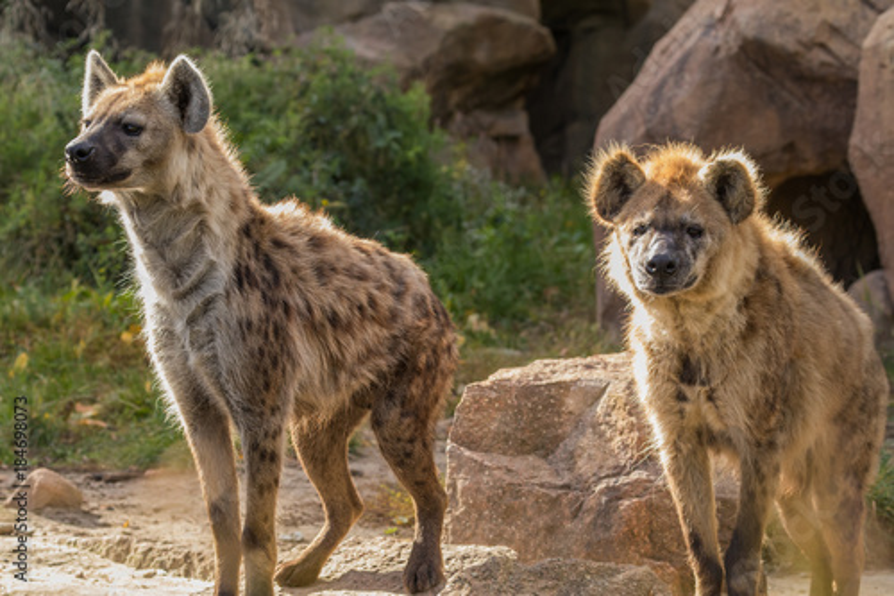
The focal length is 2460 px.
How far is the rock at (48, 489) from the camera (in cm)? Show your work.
Endpoints: (5, 502), (84, 497)
True size ~ 32.1 cm
Size in pixels = sqrt((84 - 5)**2 + (502 - 497)**2) = 79 px
Depth = focal length * true size / size in pixels = 2460 * 32.1 / 79 = 999.6 cm
